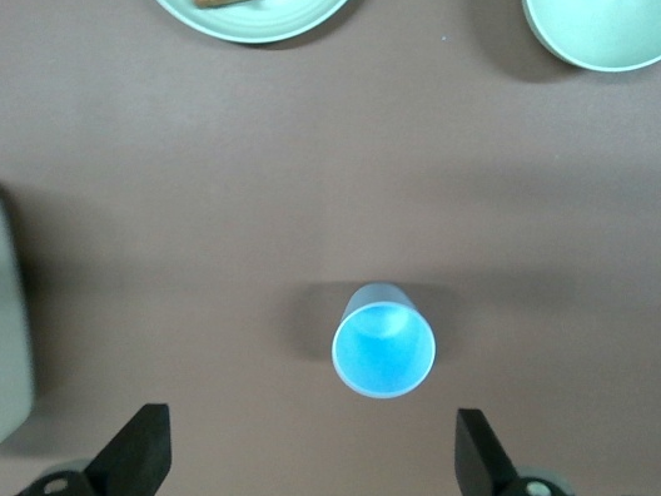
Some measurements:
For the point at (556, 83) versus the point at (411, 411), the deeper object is the point at (411, 411).
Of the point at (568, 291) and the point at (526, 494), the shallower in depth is the point at (526, 494).
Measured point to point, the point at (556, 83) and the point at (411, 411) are 13 inches apart.
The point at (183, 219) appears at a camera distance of 17 inches.
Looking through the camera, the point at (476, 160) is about 16 inches away.
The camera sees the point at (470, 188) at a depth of 16 inches.
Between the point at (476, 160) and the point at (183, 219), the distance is 10 inches.
